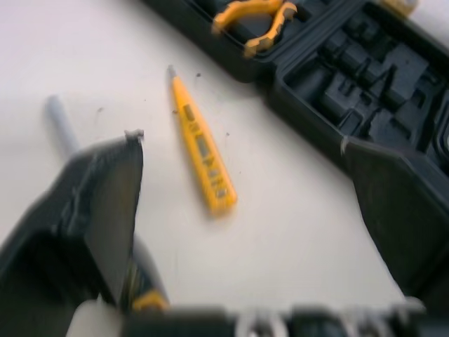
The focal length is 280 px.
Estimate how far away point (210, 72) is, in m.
0.215
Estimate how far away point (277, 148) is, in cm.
20.1
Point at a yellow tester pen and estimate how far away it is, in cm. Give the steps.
Location: (220, 194)
Opposite edges: (185, 144), (211, 133)
Size in the image = √((211 - 185)² + (144 - 133)²) = 28 px
Actual size ≈ 1.8 cm
Distance from the camera = focal length · actual size / size in the image = 280 · 1.8 / 28 = 18.0 cm
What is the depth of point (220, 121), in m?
0.198
